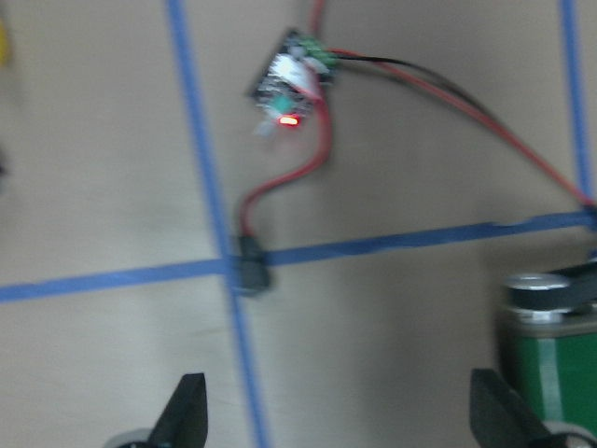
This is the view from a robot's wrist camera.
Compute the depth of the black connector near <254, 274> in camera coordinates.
Roughly 27.5 cm.
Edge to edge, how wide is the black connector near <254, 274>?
Best guess: 1.8 cm.
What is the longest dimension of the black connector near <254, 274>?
Maybe 3.8 cm.
